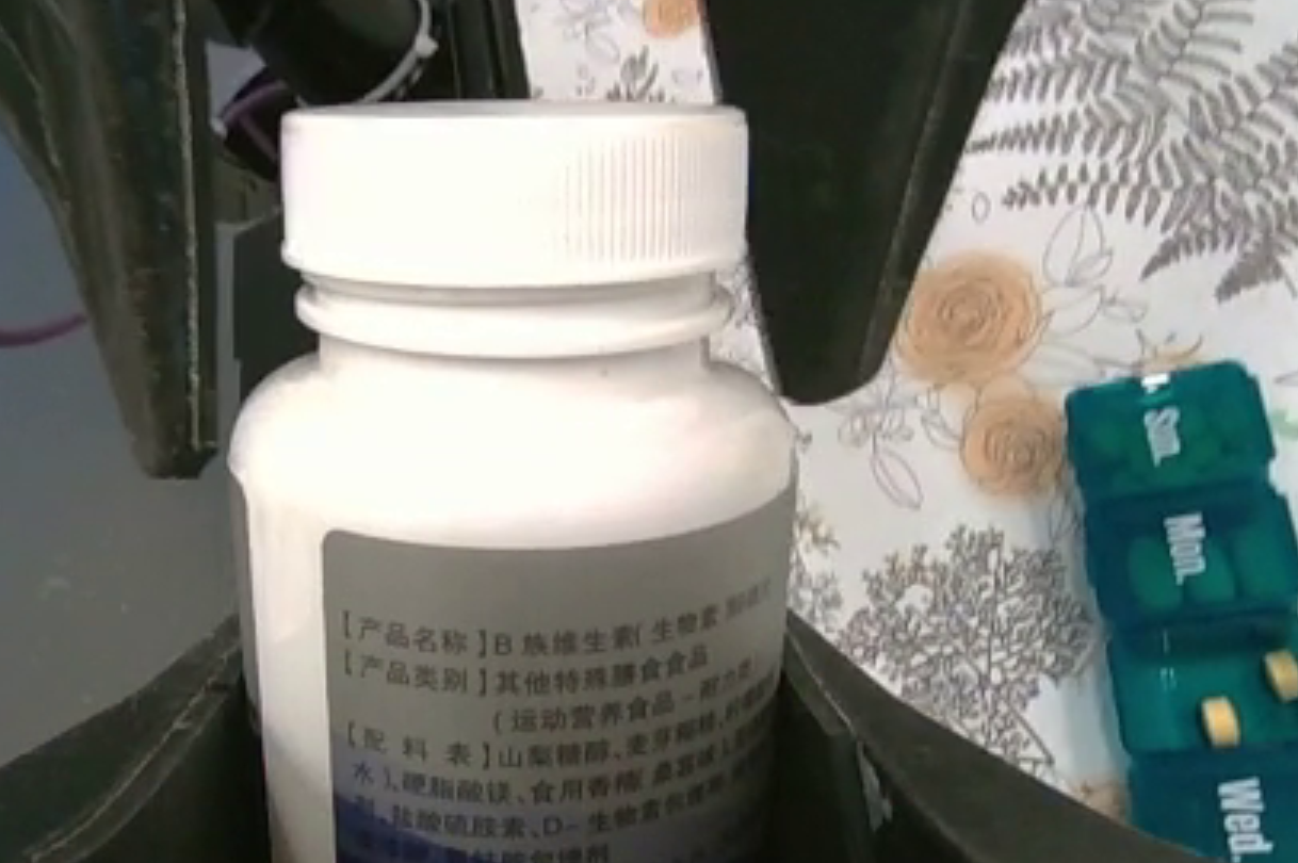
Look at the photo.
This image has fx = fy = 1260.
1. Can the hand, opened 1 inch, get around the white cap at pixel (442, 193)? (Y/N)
Y
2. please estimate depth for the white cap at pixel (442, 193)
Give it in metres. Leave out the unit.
0.090
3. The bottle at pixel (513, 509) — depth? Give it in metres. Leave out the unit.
0.092
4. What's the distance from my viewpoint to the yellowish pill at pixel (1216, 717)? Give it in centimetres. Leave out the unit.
24.6
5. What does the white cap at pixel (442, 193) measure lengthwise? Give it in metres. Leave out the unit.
0.036
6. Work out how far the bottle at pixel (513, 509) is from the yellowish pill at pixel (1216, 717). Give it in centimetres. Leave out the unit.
21.2
